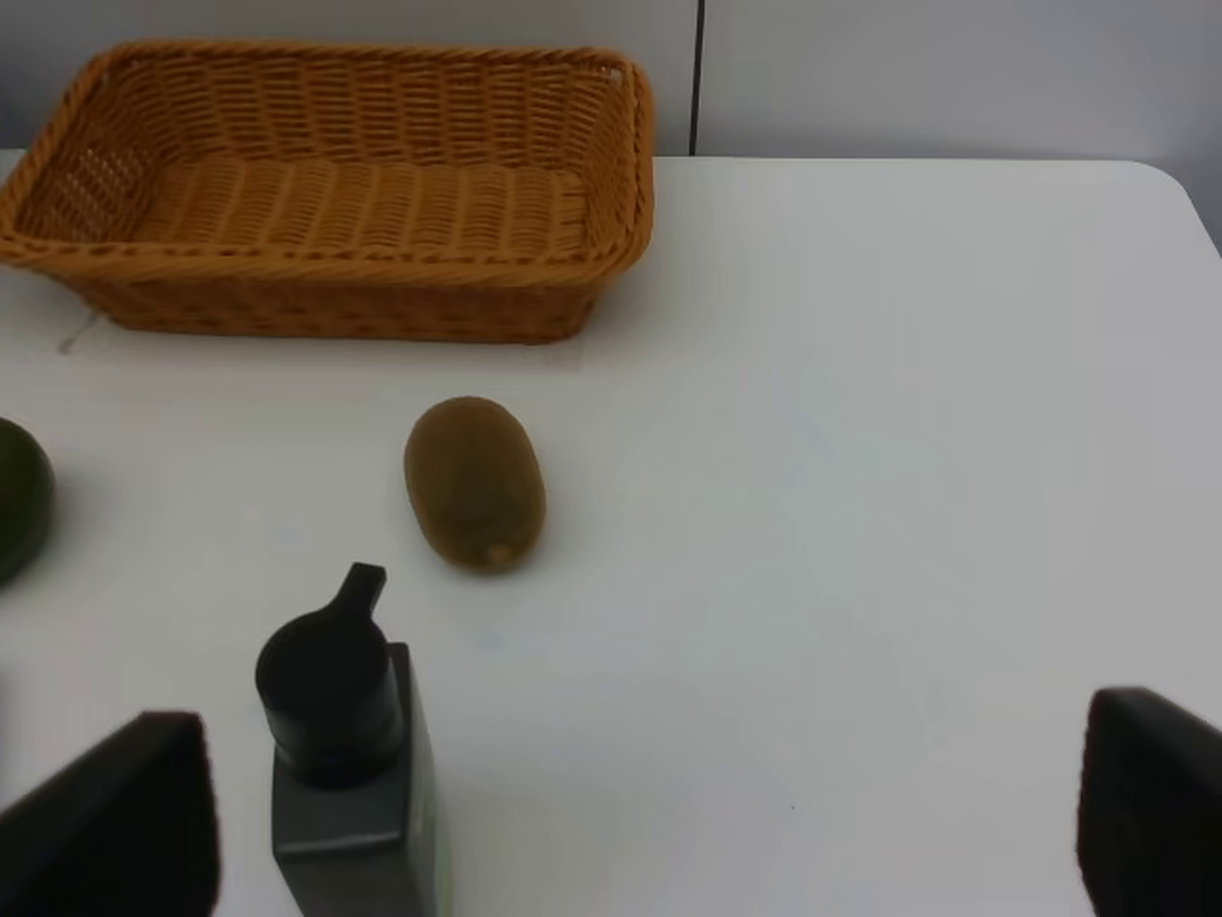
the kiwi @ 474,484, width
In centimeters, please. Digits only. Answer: 5.3
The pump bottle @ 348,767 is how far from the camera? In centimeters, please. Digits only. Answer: 27.6
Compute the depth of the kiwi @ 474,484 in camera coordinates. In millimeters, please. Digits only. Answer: 444
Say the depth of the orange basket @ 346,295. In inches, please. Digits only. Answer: 20.6
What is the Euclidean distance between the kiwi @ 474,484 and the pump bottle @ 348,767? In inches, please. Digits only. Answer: 7.1
